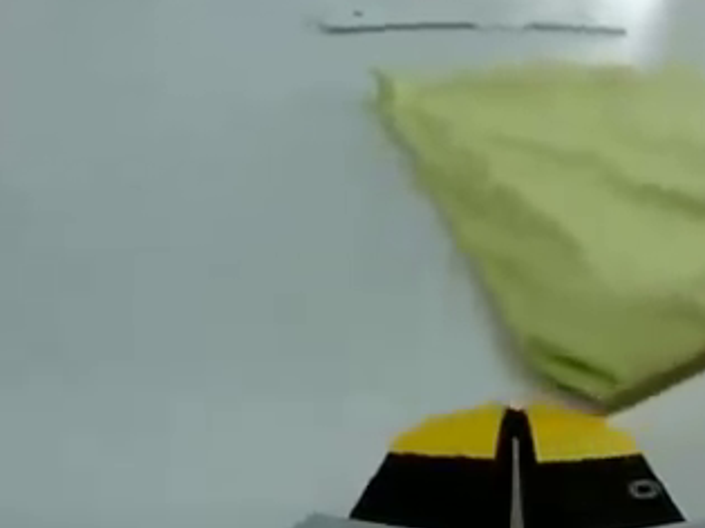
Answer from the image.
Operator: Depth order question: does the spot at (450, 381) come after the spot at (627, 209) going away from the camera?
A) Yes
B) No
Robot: B
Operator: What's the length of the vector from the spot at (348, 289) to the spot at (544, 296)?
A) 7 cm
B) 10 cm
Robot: A
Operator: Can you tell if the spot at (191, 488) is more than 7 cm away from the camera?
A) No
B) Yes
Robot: B
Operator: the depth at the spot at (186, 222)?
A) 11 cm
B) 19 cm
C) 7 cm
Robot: B
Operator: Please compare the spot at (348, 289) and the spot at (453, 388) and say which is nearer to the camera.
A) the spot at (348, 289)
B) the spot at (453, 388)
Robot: B
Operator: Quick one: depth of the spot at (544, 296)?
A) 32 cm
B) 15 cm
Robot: B
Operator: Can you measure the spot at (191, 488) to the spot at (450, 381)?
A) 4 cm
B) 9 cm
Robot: B
